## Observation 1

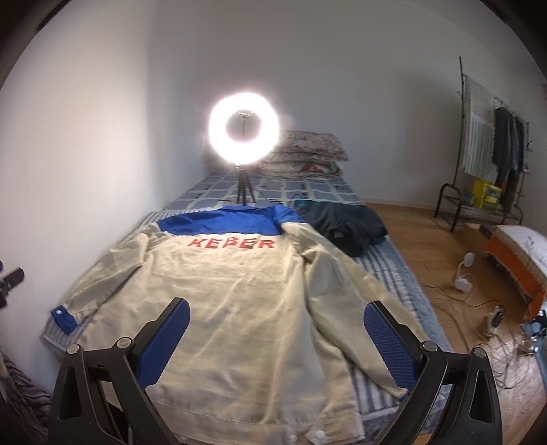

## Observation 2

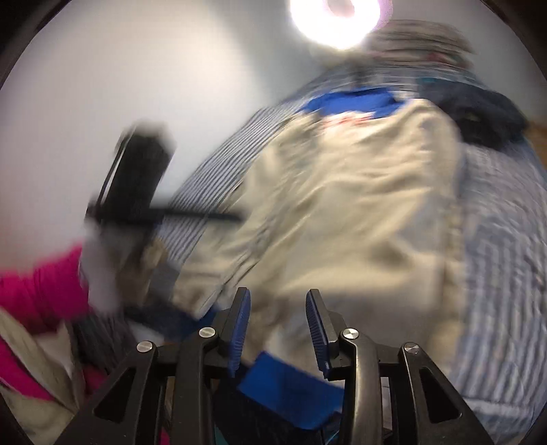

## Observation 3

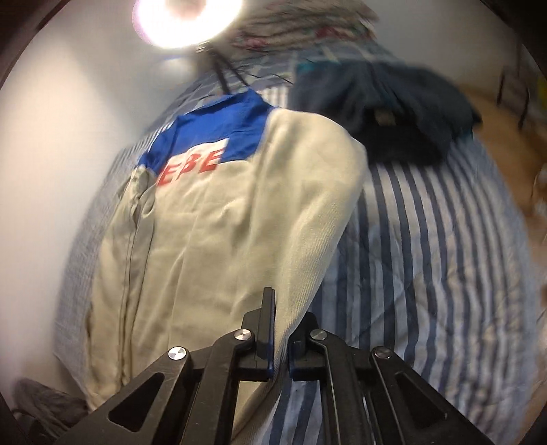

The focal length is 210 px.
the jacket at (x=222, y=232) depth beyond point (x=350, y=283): 5.7 cm
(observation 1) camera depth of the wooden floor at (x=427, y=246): 118.8 cm
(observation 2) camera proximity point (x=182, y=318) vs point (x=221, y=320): point (x=221, y=320)
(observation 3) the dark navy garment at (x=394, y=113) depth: 19.9 cm
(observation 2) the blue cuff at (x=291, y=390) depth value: 16.5 cm
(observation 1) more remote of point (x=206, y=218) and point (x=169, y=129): point (x=169, y=129)
